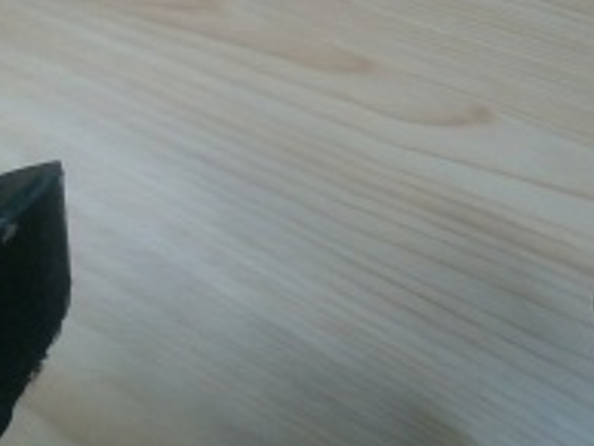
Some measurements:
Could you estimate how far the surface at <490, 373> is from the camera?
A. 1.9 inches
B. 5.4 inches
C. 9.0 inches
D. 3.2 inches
B. 5.4 inches

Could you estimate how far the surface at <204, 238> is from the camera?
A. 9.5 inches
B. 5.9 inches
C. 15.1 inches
B. 5.9 inches

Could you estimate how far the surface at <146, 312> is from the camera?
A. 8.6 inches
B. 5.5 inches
B. 5.5 inches

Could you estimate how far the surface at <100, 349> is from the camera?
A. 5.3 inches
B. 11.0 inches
A. 5.3 inches

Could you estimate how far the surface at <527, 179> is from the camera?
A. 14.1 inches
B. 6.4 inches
B. 6.4 inches

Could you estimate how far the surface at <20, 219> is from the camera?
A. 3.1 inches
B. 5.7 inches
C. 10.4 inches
A. 3.1 inches

